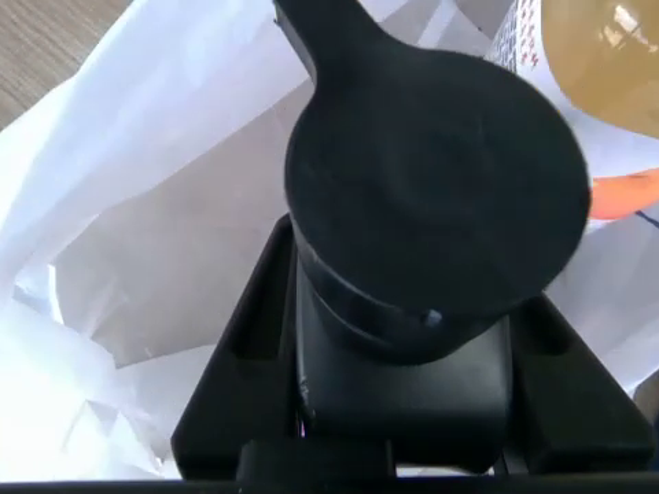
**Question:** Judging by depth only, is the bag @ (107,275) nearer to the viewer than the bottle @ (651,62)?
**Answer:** nope

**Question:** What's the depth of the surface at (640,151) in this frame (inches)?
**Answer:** 3.7 inches, roughly.

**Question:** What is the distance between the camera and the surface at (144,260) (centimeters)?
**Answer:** I'd estimate 19.5 centimeters.

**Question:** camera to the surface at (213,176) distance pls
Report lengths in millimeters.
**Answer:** Approximately 204 millimeters.

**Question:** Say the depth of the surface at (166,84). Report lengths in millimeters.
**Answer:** Roughly 126 millimeters from the viewpoint.

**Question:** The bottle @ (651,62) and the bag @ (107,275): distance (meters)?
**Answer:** About 0.194 meters.

